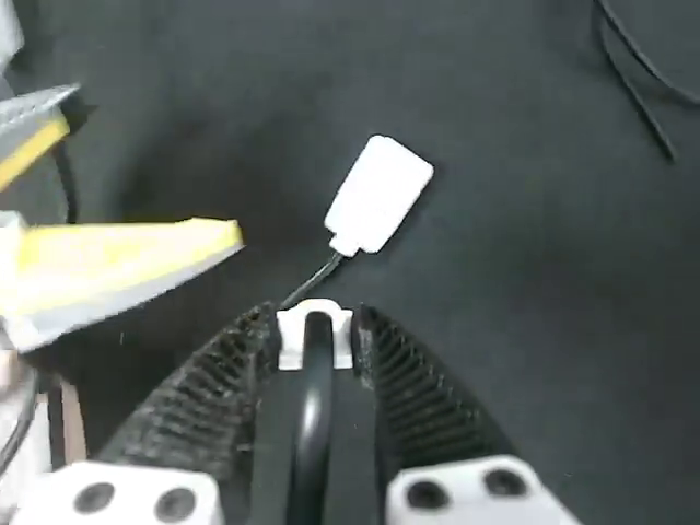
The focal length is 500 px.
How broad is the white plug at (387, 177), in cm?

roughly 3.2 centimetres

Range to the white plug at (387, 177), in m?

roughly 0.227 metres

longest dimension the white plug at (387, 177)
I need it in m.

roughly 0.058 metres

